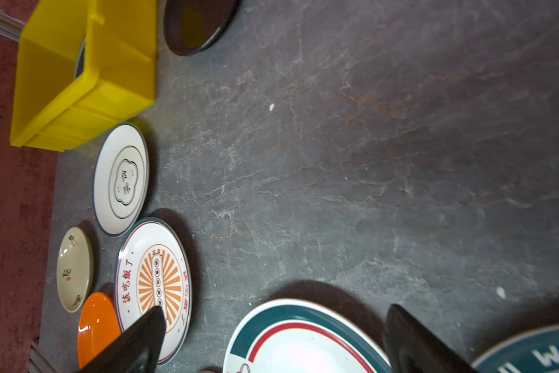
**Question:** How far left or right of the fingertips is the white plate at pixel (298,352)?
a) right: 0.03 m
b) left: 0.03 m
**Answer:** a

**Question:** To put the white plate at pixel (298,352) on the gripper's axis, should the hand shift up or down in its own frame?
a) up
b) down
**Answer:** b

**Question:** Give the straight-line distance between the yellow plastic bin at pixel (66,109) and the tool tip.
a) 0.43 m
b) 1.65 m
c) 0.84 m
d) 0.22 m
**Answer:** a

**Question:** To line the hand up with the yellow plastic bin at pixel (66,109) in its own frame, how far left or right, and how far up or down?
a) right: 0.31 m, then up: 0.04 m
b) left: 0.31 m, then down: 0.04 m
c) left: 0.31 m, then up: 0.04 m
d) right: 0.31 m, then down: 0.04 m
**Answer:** c

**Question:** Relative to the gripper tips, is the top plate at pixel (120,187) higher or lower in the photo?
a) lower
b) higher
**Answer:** b

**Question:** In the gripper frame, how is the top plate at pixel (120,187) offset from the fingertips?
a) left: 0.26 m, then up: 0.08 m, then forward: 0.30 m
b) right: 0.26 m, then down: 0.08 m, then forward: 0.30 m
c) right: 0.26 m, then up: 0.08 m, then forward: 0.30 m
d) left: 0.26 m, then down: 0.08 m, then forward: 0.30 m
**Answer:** d

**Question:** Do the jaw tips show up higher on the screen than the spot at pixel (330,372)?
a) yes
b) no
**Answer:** a

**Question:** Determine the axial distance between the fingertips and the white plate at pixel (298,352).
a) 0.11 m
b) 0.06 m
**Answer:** b

